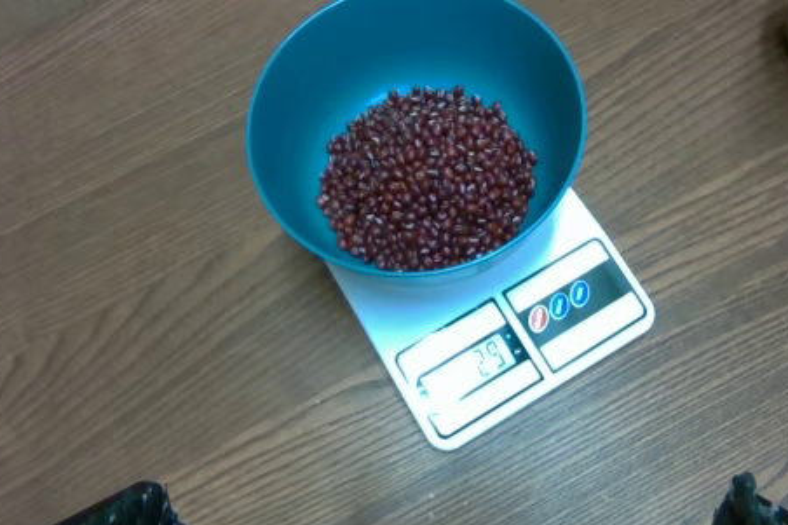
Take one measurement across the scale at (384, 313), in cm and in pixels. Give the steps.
Actual size ~ 15.1 cm
Edge pixels: (384, 362), (605, 235)
Size in the image = sqrt((605 - 384)**2 + (362 - 235)**2) = 255 px
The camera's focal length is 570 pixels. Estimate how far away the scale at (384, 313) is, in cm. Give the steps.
Distance from the camera = focal length * actual size / size in the image = 570 * 15.1 / 255 = 33.8 cm
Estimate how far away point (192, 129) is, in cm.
40.5
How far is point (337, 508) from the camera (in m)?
0.323
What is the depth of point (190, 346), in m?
0.356
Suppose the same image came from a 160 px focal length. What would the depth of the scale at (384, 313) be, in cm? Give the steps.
Distance from the camera = focal length * actual size / size in the image = 160 * 15.1 / 255 = 9.5 cm
